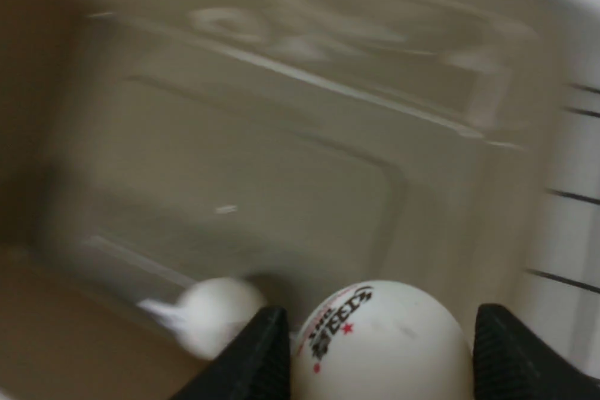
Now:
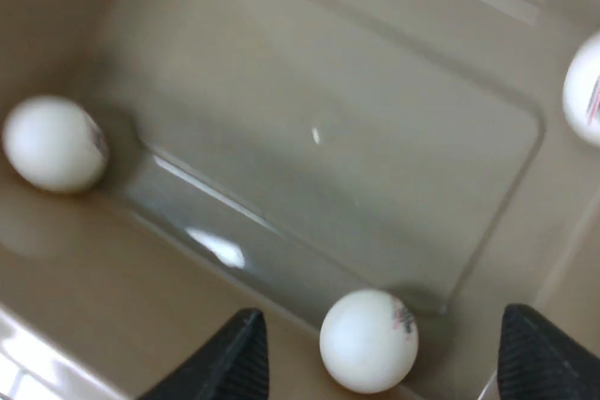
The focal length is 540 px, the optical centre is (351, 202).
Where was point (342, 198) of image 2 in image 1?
[248, 258]
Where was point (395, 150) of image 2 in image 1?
[286, 212]
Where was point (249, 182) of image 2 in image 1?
[171, 255]
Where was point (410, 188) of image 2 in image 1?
[301, 242]
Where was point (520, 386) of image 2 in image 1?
on the gripper
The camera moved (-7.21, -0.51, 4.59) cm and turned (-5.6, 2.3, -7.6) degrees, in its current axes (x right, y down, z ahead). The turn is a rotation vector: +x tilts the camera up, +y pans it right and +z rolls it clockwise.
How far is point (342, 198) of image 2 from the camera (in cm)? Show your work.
Same point in image 1: (248, 258)
Lens distortion: small
Corrected for the turn = (248, 258) rotated by (5.6, -2.3, 7.6) degrees = (223, 190)
Shift in x = 223 - 342 = -119 px
Pixels from centre = 223 - 351 = -128 px
Depth = (focal length · move right - pixels from centre · move ahead) / shift = (540 · (-7.21) - (-128) · 4.59) / (-119) = (-3893.4 - (-587.52)) / (-119) = -3305.88 / (-119) = 27.8 cm
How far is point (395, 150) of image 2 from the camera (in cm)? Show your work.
Same point in image 1: (286, 212)
Lens distortion: small
Corrected for the turn = (286, 212) rotated by (5.6, -2.3, 7.6) degrees = (266, 149)
Shift in x = 266 - 395 = -129 px
Pixels from centre = 266 - 351 = -85 px
Depth = (focal length · move right - pixels from centre · move ahead) / shift = (540 · (-7.21) - (-85) · 4.59) / (-129) = (-3893.4 - (-390.15)) / (-129) = -3503.25 / (-129) = 27.2 cm
